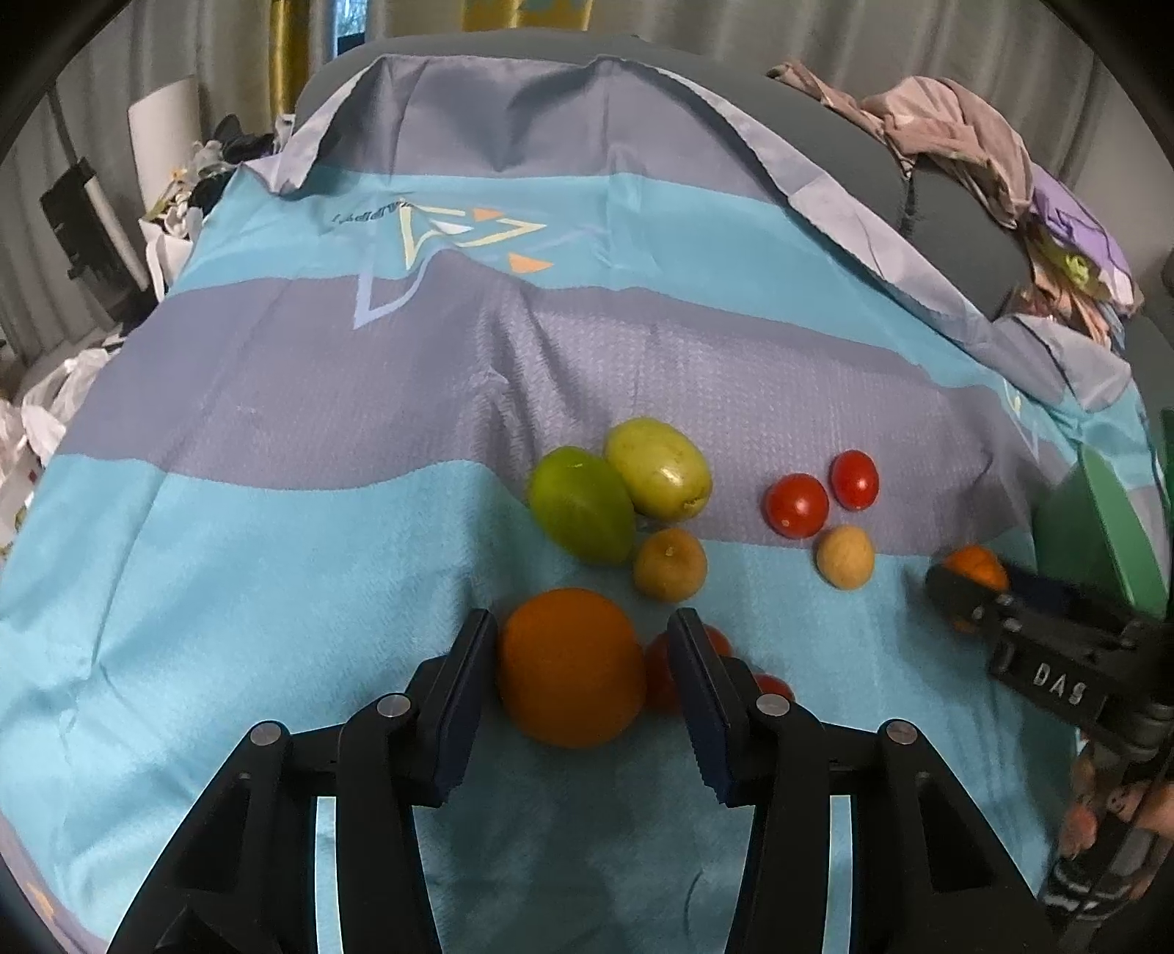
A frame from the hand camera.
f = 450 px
Q1. Can the camera see the large orange right now? Yes or no?
A1. Yes

